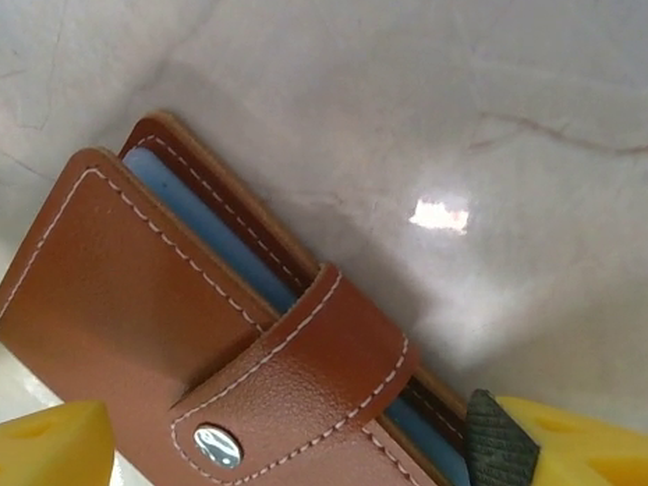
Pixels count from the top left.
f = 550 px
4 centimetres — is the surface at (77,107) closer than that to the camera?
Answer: No
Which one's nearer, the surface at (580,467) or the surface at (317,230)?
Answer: The surface at (580,467)
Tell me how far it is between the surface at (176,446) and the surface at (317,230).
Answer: 5 centimetres
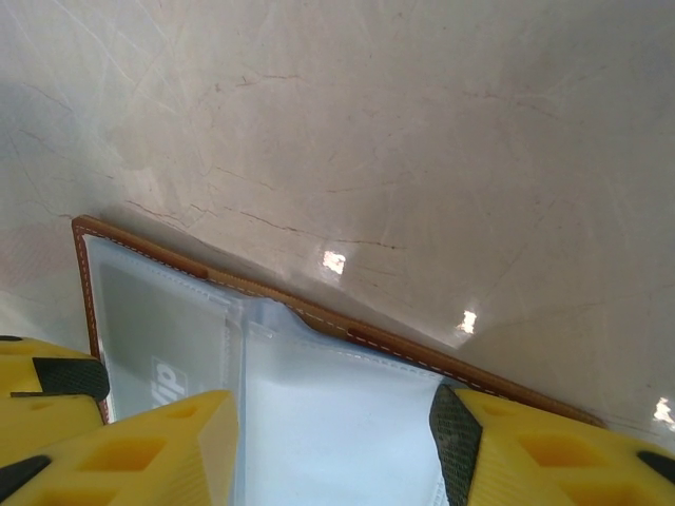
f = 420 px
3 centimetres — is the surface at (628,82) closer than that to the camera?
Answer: No
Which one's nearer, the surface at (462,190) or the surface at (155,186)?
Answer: The surface at (462,190)
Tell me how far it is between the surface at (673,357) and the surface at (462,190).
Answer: 5 centimetres
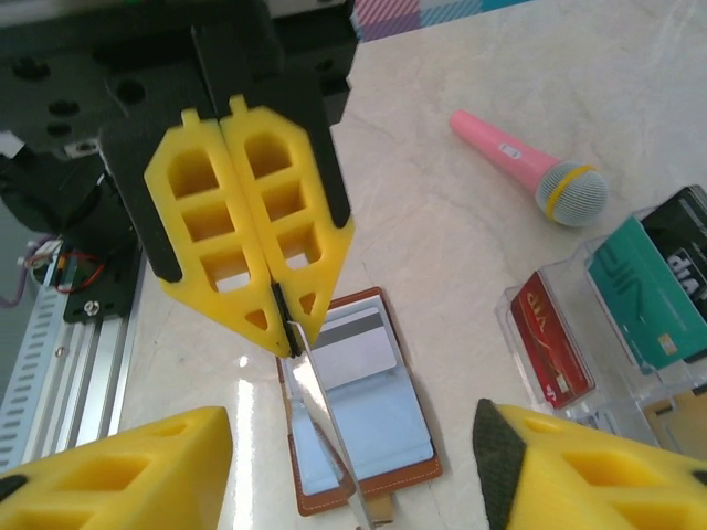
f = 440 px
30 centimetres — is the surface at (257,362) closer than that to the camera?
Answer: No
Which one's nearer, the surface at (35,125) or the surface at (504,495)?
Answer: The surface at (504,495)
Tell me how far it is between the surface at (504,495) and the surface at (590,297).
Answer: 26 centimetres
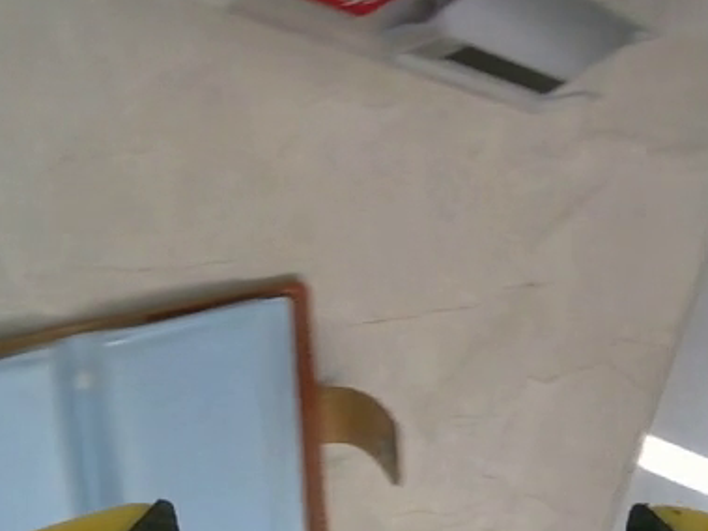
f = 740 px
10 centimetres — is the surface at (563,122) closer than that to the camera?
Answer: No
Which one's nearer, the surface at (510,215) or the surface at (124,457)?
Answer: The surface at (124,457)
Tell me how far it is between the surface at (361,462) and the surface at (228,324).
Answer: 9 centimetres
